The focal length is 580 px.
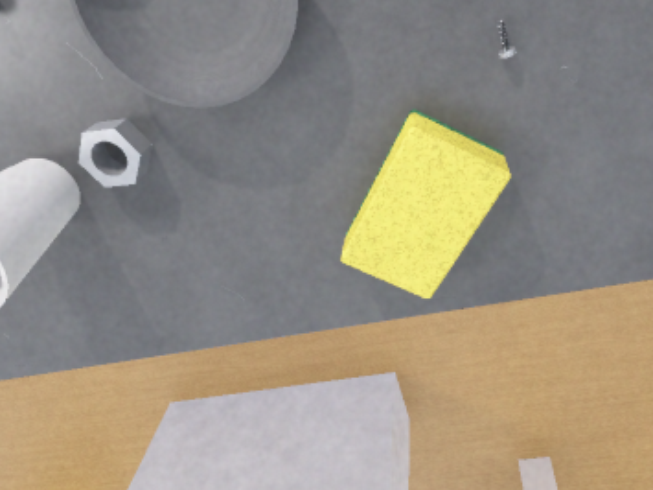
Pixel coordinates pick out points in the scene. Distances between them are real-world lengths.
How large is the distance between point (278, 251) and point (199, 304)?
87 mm

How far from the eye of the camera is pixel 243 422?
5.395 ft

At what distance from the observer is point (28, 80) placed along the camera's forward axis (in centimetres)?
38.9

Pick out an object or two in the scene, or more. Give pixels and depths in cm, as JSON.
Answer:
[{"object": "nut", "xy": [105, 163], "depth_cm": 40.2}, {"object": "bolt", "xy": [504, 43], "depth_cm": 33.0}, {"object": "sponge", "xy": [423, 205], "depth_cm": 35.6}]

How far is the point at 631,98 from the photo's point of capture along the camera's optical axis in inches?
13.44

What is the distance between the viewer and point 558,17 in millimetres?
325

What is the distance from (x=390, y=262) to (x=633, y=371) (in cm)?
143.6

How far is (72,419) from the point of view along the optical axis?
192.8cm

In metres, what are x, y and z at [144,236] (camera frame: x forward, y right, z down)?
(0.441, -0.136, -0.006)

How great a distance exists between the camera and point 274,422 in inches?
63.26

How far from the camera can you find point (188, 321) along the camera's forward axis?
478 mm

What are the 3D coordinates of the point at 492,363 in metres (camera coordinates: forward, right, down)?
(1.581, 0.461, 0.331)

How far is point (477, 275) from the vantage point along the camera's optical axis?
0.418m
